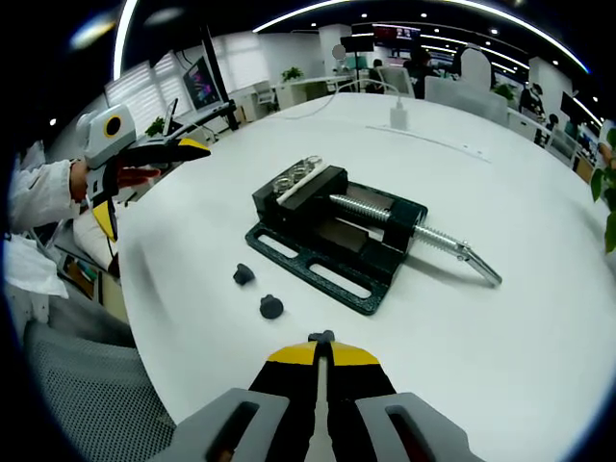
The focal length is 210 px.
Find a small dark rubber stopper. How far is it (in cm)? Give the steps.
Position in the image: (272, 308)
Opposite edges: (262, 298), (278, 315)
Span in pixels = sqrt((278 - 262)^2 + (315 - 298)^2) = 23 px
Real span: about 1.7 cm
Distance = focal length * real span / span in pixels = 210 * 1.7 / 23 = 15.5 cm
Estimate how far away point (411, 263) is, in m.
0.17
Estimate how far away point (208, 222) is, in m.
0.25
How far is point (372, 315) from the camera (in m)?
0.14
